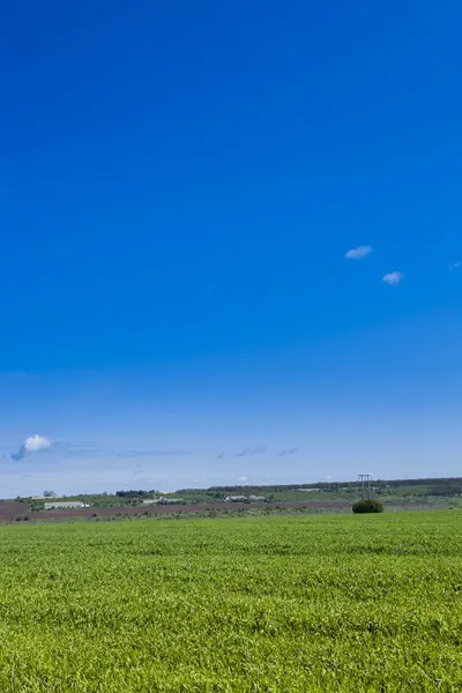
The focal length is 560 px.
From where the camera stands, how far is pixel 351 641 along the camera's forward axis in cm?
1112

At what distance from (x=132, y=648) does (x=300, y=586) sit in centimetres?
739

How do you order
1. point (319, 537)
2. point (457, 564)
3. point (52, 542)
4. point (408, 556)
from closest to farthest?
point (457, 564) < point (408, 556) < point (319, 537) < point (52, 542)

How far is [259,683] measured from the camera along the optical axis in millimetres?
9008

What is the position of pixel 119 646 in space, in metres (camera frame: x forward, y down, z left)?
(11.48, 6.15, 2.29)

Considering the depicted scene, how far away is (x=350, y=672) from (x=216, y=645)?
3.03m

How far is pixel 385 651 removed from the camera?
1032 cm

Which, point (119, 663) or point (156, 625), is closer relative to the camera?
point (119, 663)

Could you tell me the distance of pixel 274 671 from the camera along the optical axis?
31.1 ft

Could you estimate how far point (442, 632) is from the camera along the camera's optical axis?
11469 millimetres

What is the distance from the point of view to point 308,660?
10.0 m

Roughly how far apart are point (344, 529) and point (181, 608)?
28120 millimetres

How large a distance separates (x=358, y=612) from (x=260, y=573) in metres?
6.98

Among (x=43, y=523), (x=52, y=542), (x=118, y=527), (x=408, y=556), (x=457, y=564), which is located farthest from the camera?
(x=43, y=523)

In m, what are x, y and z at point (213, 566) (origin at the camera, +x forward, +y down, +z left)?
(21.94, 8.63, 0.70)

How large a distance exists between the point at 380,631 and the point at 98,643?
5899 millimetres

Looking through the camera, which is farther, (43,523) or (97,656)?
(43,523)

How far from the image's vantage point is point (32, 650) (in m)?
11.1

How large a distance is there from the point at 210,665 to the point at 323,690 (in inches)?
88.5

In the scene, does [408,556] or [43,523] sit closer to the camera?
[408,556]

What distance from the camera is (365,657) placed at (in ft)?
33.0

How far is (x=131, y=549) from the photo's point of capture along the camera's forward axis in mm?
32469

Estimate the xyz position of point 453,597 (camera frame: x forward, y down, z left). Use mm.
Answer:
(14836, 6663, -5897)
